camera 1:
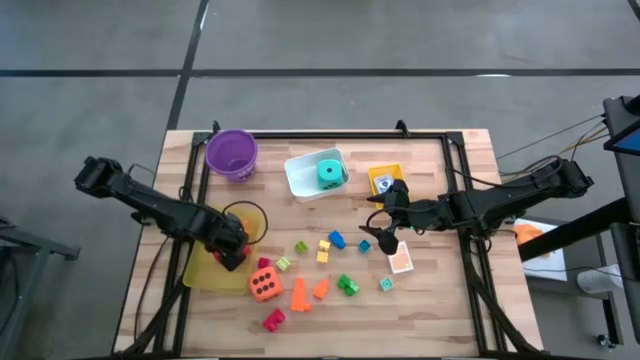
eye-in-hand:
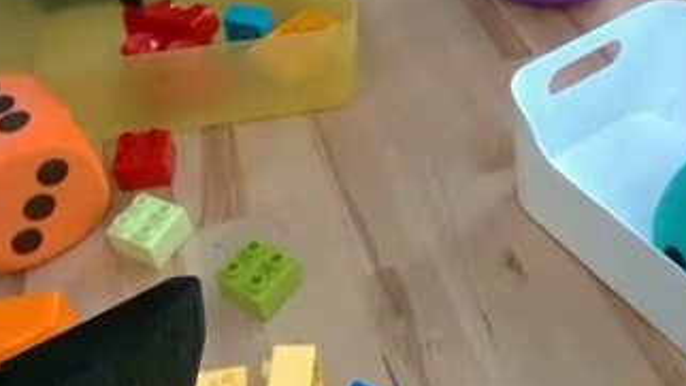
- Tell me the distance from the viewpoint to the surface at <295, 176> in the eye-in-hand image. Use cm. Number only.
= 43.7
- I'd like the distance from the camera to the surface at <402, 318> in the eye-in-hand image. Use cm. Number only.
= 35.9
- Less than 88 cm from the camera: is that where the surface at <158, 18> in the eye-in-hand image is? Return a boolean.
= true
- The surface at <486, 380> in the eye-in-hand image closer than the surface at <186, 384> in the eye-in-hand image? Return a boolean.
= false
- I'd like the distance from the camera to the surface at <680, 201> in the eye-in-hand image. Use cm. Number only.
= 31.0
